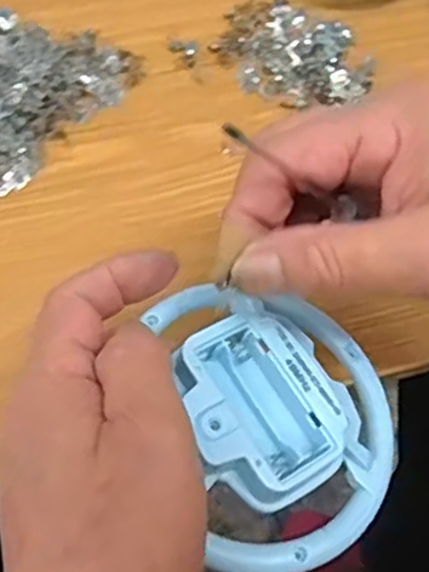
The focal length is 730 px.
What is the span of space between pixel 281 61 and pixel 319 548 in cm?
26.1

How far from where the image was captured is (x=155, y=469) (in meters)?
0.204

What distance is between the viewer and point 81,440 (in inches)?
8.08

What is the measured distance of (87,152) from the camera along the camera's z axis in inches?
14.46

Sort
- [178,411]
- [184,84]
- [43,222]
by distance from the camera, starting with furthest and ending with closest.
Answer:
[184,84] → [43,222] → [178,411]

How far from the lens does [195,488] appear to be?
210 mm

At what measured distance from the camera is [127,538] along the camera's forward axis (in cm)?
19.5

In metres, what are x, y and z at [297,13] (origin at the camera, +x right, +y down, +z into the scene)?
(0.048, -0.158, 0.413)

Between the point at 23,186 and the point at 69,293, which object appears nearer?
the point at 69,293

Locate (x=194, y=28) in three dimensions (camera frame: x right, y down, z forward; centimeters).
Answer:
(-1.2, -15.1, 41.7)

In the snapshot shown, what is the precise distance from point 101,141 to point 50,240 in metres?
0.062

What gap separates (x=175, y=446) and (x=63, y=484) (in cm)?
3.2

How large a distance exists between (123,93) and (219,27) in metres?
0.080

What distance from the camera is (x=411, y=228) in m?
0.215

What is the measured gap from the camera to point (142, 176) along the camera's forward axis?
0.364 metres

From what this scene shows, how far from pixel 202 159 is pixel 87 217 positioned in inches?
2.59

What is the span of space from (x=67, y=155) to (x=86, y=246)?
0.053 m

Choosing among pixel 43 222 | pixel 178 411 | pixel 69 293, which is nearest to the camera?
pixel 178 411

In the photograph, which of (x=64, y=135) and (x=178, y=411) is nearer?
(x=178, y=411)

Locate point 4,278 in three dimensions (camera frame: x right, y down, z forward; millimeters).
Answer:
(-96, -4, 336)

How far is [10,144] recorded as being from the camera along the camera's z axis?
1.169 feet

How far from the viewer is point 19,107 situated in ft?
1.176

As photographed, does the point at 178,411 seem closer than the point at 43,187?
Yes
